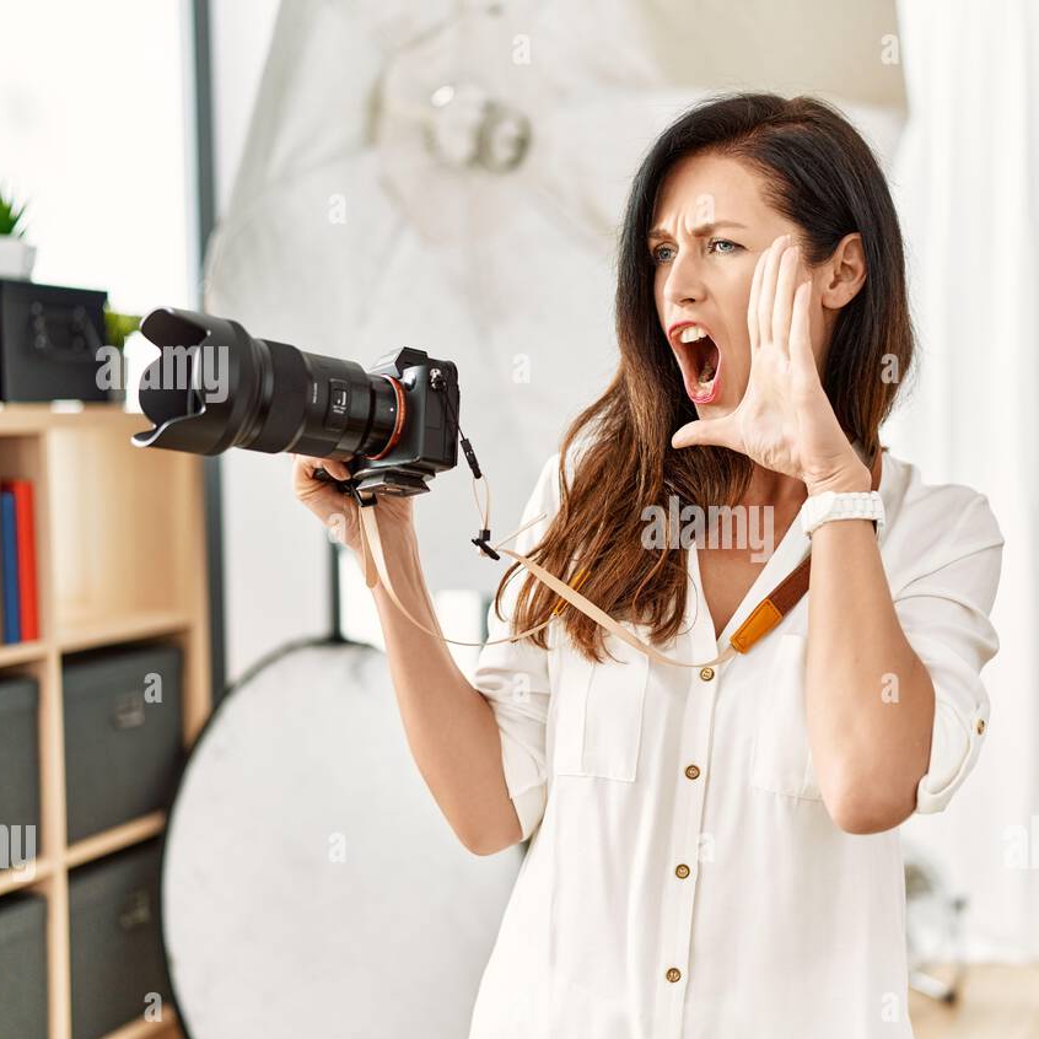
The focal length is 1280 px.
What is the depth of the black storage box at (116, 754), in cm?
192.1
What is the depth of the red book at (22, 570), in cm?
172.4
